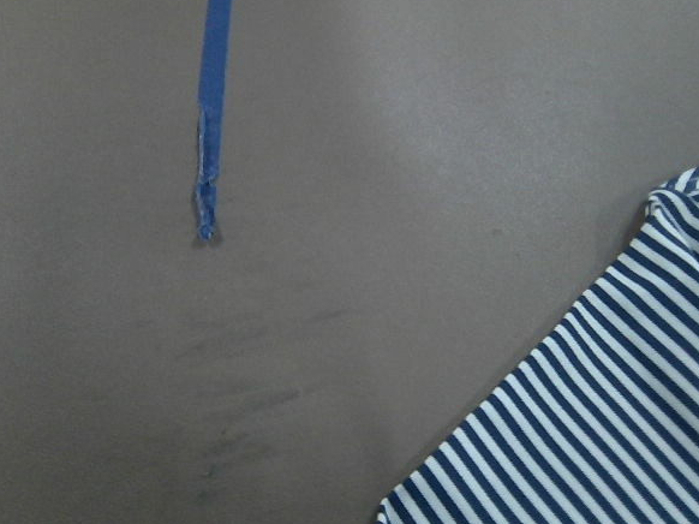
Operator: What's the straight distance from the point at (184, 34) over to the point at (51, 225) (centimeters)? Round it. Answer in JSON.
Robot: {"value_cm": 10}
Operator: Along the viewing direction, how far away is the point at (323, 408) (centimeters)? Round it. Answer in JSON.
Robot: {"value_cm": 17}
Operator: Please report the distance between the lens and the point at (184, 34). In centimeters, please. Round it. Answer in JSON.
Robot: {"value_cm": 23}
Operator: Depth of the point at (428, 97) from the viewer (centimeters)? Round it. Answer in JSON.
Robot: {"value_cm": 23}
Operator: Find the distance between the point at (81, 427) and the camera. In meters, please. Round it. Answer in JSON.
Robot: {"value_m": 0.17}
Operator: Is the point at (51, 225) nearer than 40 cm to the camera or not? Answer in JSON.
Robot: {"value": true}
